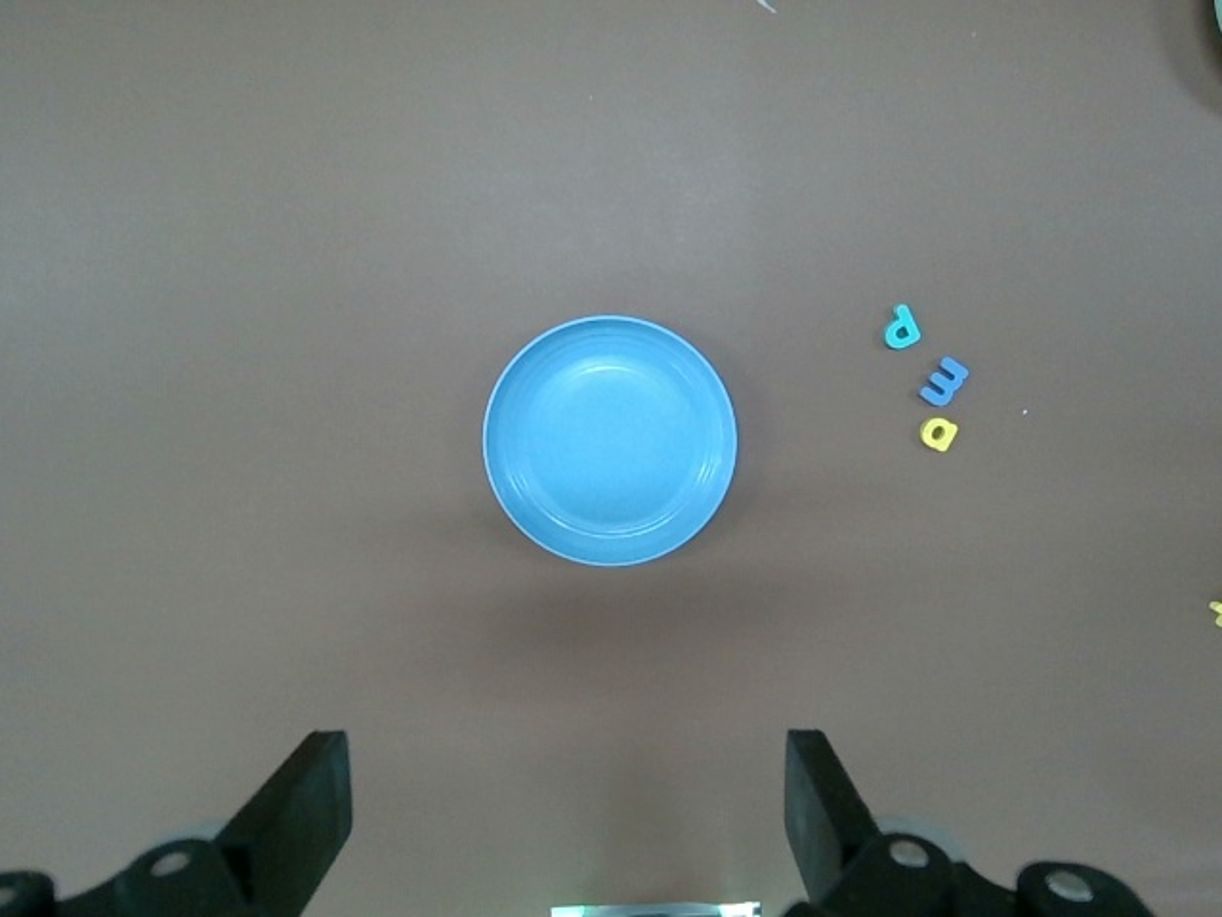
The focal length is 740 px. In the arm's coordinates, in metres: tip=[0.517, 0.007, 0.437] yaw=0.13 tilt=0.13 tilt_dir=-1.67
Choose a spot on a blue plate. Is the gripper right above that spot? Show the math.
Blue plate: pixel (608, 421)
Spot straight below the gripper: (620, 426)
Offset right in the picture ≈ -0.011 m
Offset up in the picture ≈ 0.004 m
Picture right, in the arm's axes = (cos(yaw), sin(yaw)) = (cos(0.13), sin(0.13)) = (0.992, 0.130)
Picture up, in the arm's axes = (-sin(yaw), cos(yaw)) = (-0.130, 0.992)
Move = offset right × picture right + offset up × picture up = -0.011 × (0.992, 0.130) + 0.004 × (-0.130, 0.992) = (-0.011, 0.003) m
Goal = tip + move = (0.517, 0.007) + (-0.011, 0.003) = (0.506, 0.010) m
Distance to move = √((-0.011)² + 0.003²) = 0.011 m
Lined up (within 0.02 m)? 0.011 < 0.02, so yes
